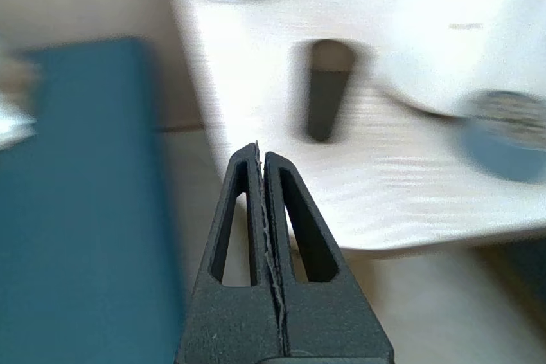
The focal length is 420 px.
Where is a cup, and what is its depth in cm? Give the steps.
Position in the image: (325, 89)
Edge pixels: (328, 139), (332, 39)
Apparent size = √((332 − 328)² + (139 − 39)²) = 100 px
Actual size ≈ 12.2 cm
Depth = focal length × actual size / apparent size = 420 × 12.2 / 100 = 51.2 cm
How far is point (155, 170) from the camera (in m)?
0.995
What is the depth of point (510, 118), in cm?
49.8
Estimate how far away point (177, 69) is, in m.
1.623
